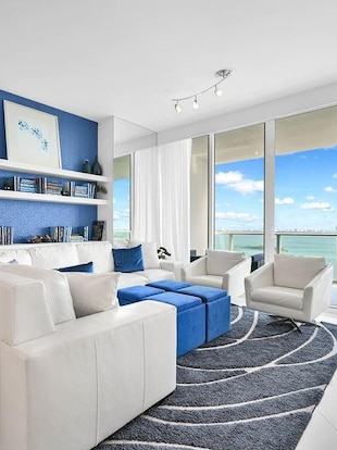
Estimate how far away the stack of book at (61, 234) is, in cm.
457.4
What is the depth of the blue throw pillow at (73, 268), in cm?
314.8
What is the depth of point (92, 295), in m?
1.844
